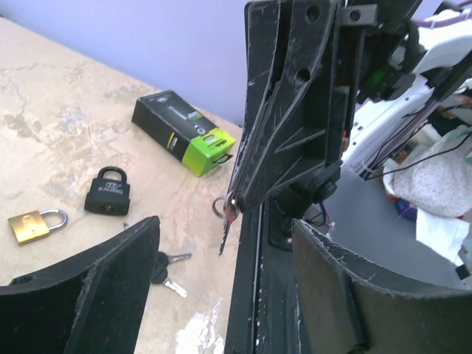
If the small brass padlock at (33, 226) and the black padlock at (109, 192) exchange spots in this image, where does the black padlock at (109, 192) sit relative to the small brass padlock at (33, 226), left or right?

left

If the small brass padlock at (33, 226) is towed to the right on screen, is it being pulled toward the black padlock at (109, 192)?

yes

